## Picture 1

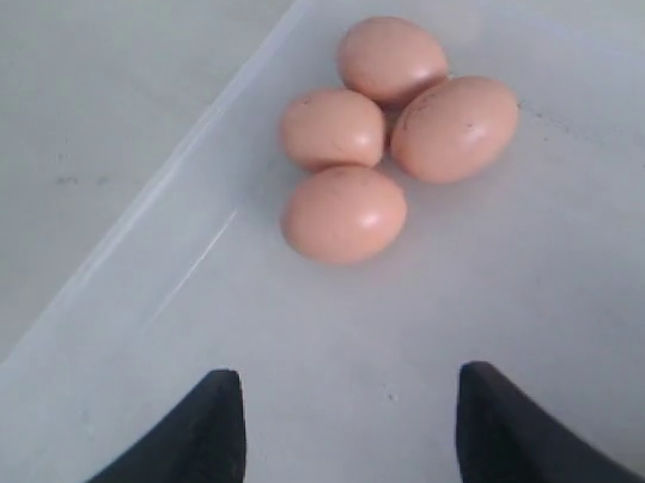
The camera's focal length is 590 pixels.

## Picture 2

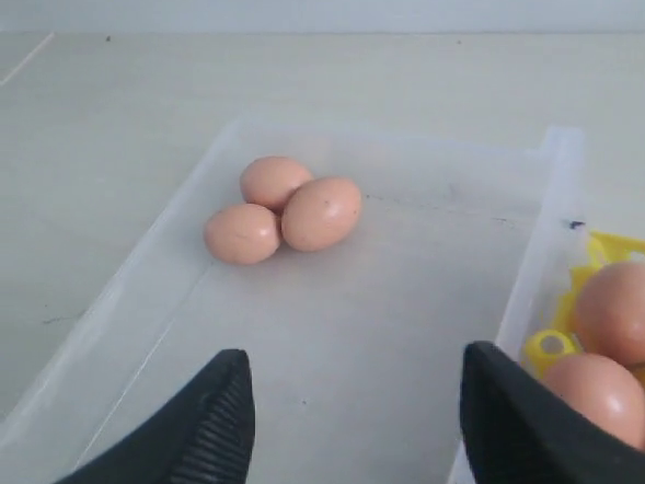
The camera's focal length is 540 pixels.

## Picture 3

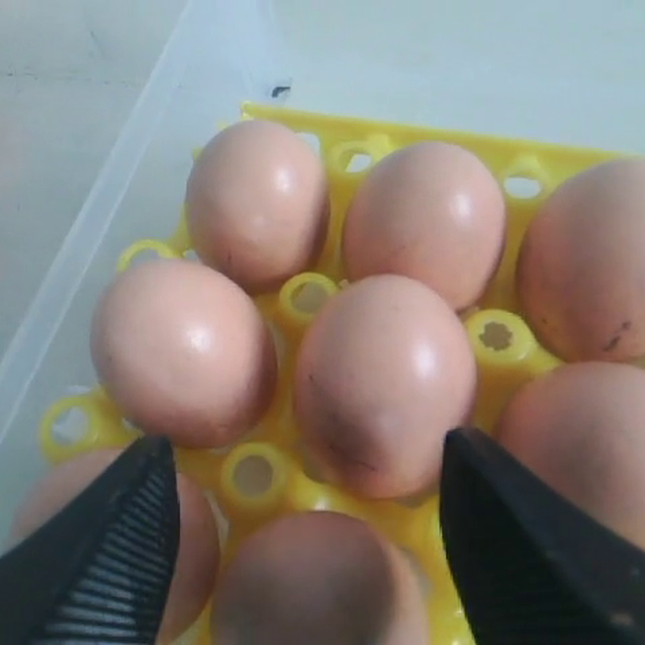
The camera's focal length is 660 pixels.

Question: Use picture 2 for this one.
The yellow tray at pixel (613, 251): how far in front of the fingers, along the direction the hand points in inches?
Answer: about 6.0 inches

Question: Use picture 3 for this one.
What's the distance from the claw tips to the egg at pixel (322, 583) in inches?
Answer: about 0.7 inches

